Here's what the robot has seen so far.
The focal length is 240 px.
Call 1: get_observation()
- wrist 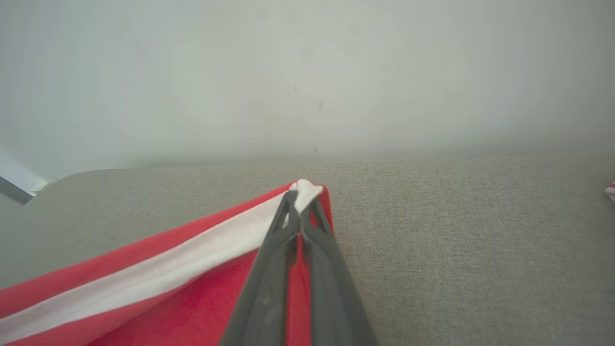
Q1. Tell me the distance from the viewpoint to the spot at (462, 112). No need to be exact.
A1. 34 cm

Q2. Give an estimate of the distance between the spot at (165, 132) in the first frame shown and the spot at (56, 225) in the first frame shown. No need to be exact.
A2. 25 cm

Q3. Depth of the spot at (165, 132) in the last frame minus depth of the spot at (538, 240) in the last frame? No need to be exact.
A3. 32 cm

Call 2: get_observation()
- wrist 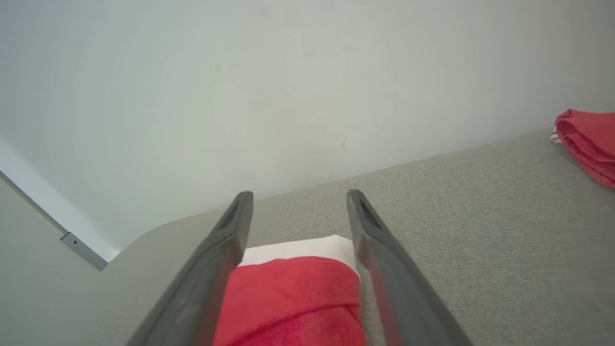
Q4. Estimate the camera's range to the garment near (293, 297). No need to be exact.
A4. 17 cm

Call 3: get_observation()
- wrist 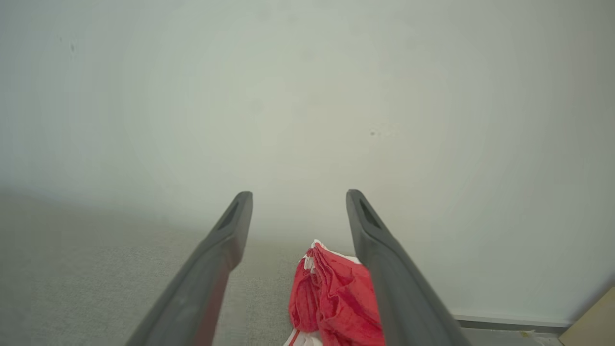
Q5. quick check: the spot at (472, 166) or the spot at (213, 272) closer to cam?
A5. the spot at (213, 272)

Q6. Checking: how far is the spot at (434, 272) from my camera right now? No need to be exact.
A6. 63 cm

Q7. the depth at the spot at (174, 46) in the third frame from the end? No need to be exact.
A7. 35 cm

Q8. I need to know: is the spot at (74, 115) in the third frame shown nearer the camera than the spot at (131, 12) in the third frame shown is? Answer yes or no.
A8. no

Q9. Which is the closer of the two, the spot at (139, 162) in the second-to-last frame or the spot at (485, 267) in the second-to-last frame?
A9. the spot at (485, 267) in the second-to-last frame

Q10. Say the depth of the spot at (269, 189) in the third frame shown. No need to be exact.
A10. 53 cm

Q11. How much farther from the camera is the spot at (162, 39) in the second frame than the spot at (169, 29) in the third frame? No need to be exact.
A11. 8 cm

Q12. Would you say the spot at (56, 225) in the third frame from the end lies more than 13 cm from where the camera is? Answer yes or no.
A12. yes

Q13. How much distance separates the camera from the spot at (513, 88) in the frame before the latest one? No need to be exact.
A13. 39 cm

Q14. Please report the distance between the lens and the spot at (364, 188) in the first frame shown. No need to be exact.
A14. 24 cm

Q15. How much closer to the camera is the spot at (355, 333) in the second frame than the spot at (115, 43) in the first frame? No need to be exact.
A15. 21 cm

